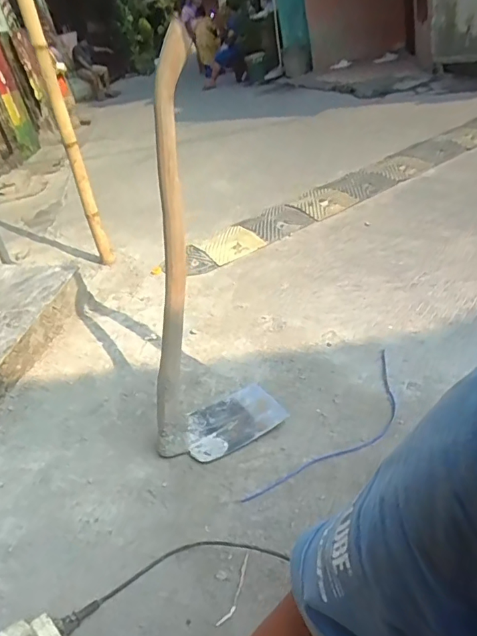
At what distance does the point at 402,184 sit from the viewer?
2.286m

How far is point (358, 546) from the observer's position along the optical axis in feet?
0.816

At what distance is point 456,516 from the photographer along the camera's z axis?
193 mm

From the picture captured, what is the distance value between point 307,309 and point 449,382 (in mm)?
505

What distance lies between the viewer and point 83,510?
3.041 ft

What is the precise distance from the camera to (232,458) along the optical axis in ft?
3.329

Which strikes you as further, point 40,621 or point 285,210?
point 285,210

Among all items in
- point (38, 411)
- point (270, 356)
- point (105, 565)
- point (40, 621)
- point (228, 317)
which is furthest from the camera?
point (228, 317)

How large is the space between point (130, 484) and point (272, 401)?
36.2 cm

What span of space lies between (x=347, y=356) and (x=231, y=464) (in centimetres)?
45.2

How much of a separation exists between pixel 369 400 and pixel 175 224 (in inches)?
24.55

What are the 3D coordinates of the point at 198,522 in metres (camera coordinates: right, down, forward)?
(-0.072, 0.373, 0.887)

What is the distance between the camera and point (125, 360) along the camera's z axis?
1364 mm

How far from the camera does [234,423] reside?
3.624 feet

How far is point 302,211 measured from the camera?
7.392ft

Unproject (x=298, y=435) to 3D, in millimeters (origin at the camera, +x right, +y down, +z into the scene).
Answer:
(130, 254, 1052)

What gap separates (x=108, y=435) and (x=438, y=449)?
100.8cm

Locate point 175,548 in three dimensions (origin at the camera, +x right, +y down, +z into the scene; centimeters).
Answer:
(-10.8, 39.9, 84.1)

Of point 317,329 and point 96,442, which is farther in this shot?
point 317,329

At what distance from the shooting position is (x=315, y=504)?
3.013ft

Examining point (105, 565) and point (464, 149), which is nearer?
point (105, 565)

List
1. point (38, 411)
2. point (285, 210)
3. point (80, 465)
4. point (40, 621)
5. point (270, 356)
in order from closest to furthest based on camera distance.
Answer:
point (40, 621)
point (80, 465)
point (38, 411)
point (270, 356)
point (285, 210)

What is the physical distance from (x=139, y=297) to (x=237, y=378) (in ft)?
2.514
